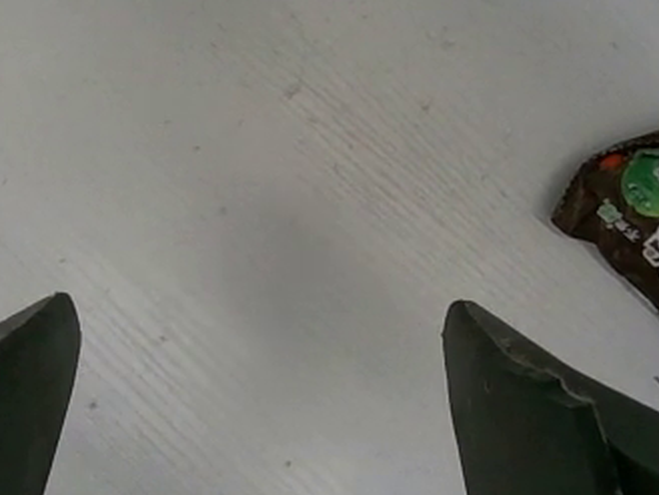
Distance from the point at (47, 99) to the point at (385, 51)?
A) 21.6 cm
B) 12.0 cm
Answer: B
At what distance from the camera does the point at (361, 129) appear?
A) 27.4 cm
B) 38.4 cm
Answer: A
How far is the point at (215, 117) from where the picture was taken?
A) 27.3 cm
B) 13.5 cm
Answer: A
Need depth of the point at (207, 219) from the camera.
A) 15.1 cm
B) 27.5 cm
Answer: B
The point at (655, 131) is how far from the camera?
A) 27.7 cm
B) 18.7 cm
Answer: A
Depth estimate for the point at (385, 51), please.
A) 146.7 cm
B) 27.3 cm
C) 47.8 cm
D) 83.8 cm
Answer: B
